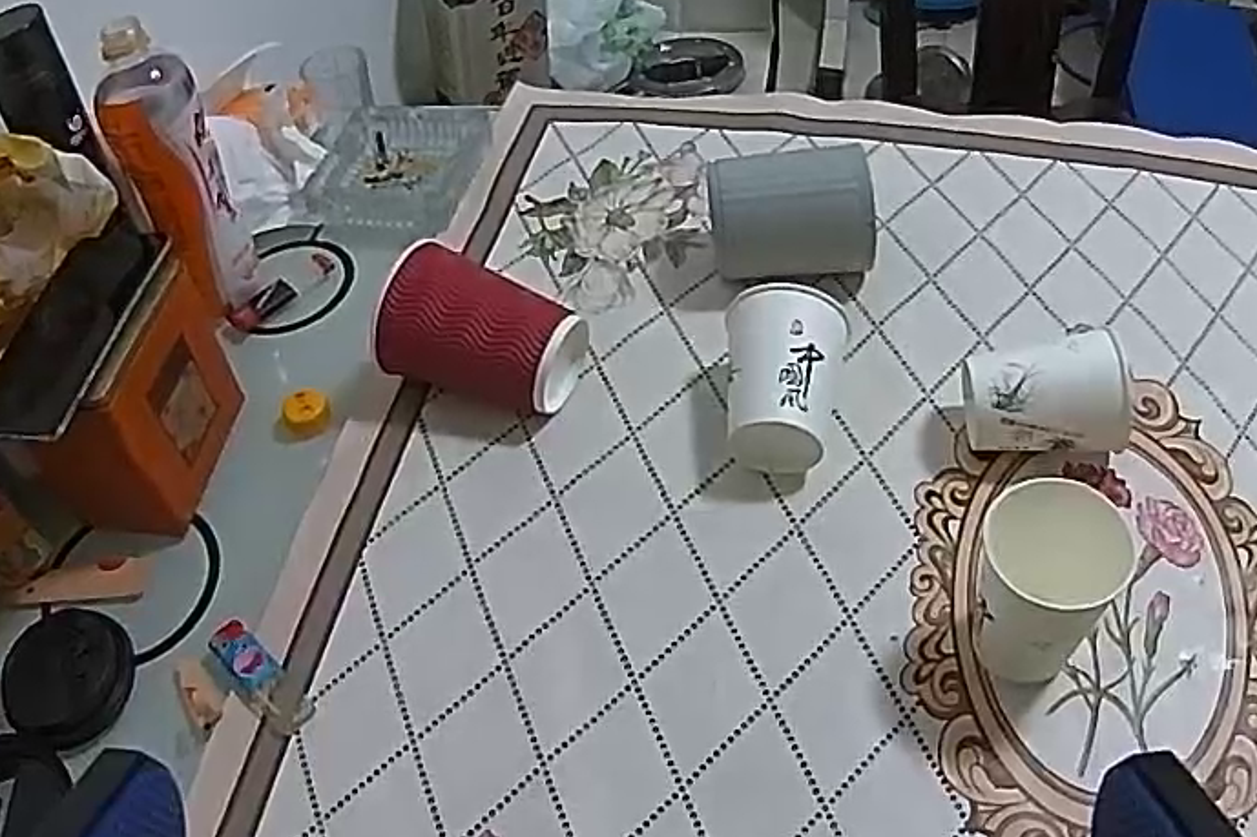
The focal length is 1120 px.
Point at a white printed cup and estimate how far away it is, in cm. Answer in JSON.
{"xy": [1044, 392], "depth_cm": 57.9}
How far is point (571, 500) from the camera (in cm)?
62.6
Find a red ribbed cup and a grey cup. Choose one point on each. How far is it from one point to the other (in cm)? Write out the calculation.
Red ribbed cup: pixel (482, 347), depth ~ 63.3 cm
Grey cup: pixel (792, 210), depth ~ 67.8 cm
Gap across the image ~ 20.4 cm
Depth gap = 67.8 - 63.3 = 4.5 cm
Distance = sqrt(gap across the image**2 + depth gap**2) = sqrt(20.4**2 + 4.5**2) = 20.9 cm
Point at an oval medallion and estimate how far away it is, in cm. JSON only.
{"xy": [1153, 712], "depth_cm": 50.5}
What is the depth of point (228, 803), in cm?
51.6
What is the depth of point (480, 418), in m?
0.672
